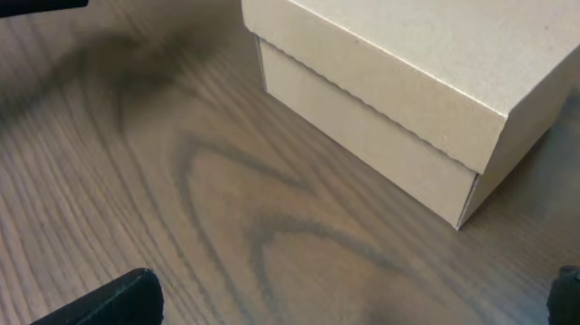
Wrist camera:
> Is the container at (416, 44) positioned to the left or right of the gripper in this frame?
Right
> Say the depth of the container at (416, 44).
Approximately 8.3 inches
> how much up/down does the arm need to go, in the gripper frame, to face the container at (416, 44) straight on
Up 1.4 inches
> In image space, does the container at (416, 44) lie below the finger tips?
No
